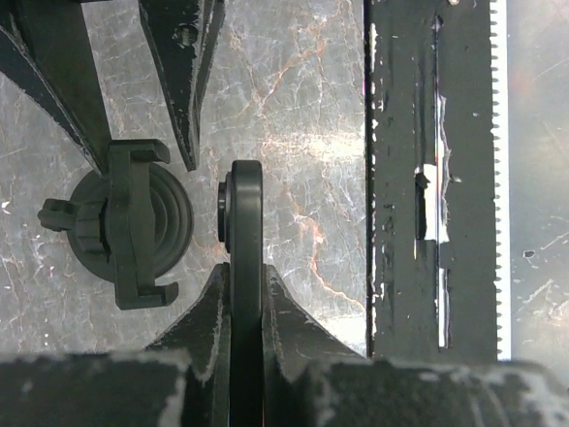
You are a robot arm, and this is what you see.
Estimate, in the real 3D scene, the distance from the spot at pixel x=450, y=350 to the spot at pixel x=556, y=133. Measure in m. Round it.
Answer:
0.22 metres
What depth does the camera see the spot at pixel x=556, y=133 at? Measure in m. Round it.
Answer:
0.41 metres
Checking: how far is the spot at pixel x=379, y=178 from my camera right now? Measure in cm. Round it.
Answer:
39 centimetres
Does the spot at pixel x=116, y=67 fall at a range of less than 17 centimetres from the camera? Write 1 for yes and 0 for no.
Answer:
0
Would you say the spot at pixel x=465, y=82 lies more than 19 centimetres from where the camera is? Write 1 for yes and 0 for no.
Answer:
1
